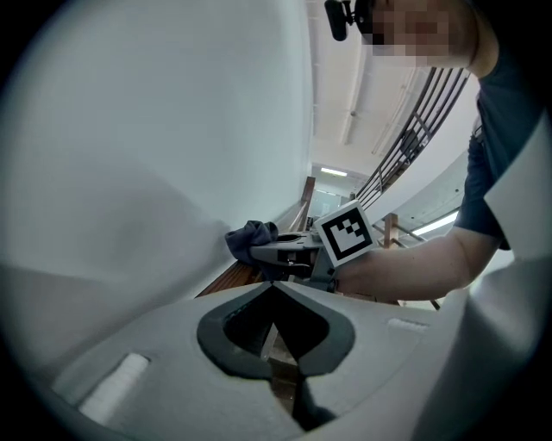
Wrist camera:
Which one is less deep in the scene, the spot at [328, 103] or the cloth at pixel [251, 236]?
the cloth at pixel [251, 236]
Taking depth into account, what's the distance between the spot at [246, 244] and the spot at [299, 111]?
69 cm
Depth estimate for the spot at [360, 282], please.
17 cm
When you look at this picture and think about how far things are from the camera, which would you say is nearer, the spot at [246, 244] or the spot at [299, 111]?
the spot at [246, 244]
